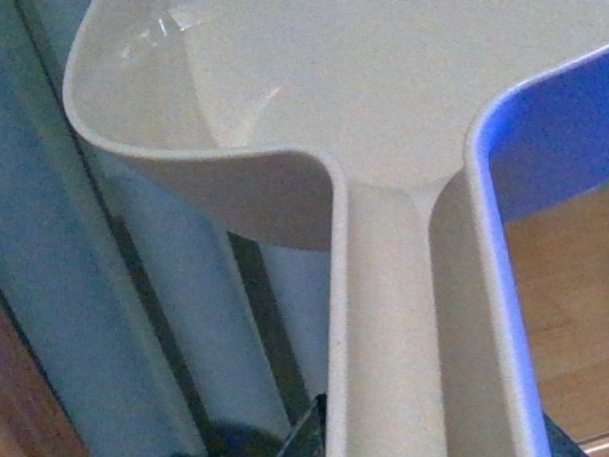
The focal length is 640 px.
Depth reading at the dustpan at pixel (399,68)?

approximately 23.0 centimetres

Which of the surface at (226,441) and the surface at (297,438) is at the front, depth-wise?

the surface at (297,438)

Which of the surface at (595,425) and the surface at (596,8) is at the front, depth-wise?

the surface at (596,8)

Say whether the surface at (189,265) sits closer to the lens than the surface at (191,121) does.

no

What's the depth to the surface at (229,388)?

approximately 79.9 centimetres

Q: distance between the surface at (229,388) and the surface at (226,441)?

approximately 8.0 centimetres

